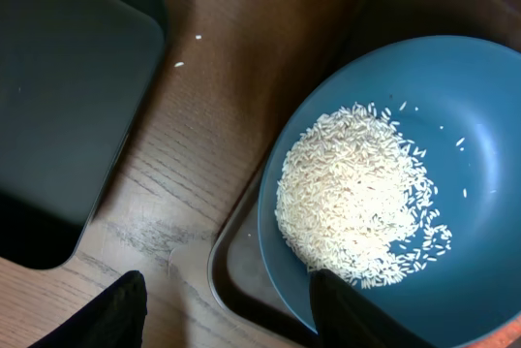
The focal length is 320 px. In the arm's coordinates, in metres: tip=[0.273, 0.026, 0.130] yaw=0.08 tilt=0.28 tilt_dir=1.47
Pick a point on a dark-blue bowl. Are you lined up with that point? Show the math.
Dark-blue bowl: pixel (462, 78)
Where the gripper would land: (218, 186)
Error right in the picture ≈ 0.151 m
Error up in the picture ≈ 0.075 m
Picture right, in the arm's axes = (cos(yaw), sin(yaw)) = (cos(0.08), sin(0.08)) = (0.997, 0.080)
Picture up, in the arm's axes = (-sin(yaw), cos(yaw)) = (-0.080, 0.997)
Move = error right × picture right + error up × picture up = 0.151 × (0.997, 0.080) + 0.075 × (-0.080, 0.997) = (0.145, 0.087) m
Target = tip + move = (0.273, 0.026) + (0.145, 0.087) = (0.418, 0.113) m
Distance to move = √(0.145² + 0.087²) = 0.169 m
Lined up (within 0.02 m)? 0.169 ≥ 0.02, so no
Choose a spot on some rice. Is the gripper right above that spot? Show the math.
Rice: pixel (352, 182)
Where the gripper would land: (218, 186)
Error right in the picture ≈ 0.094 m
Error up in the picture ≈ 0.006 m
Picture right, in the arm's axes = (cos(yaw), sin(yaw)) = (cos(0.08), sin(0.08)) = (0.997, 0.080)
Picture up, in the arm's axes = (-sin(yaw), cos(yaw)) = (-0.080, 0.997)
Move = error right × picture right + error up × picture up = 0.094 × (0.997, 0.080) + 0.006 × (-0.080, 0.997) = (0.093, 0.014) m
Target = tip + move = (0.273, 0.026) + (0.093, 0.014) = (0.366, 0.040) m
Distance to move = √(0.093² + 0.014²) = 0.094 m
Lined up (within 0.02 m)? 0.094 ≥ 0.02, so no
